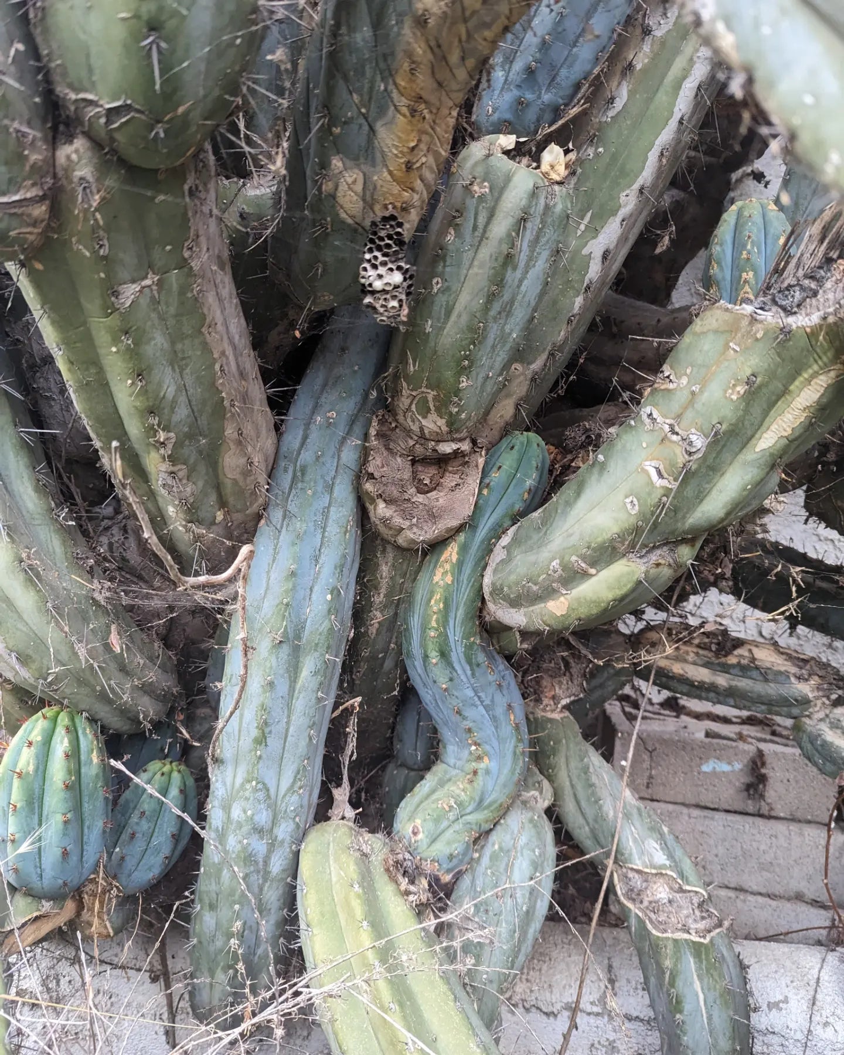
the concrete block located at (721, 767) z distance from camera ... 103.0 centimeters
the point at (664, 789) z-depth ... 102.3 centimeters
viewer distance to the point at (221, 381) ... 55.1 centimeters
depth at the point at (378, 467) ... 62.8 centimeters
estimated depth of the point at (640, 534) ... 54.7 centimeters
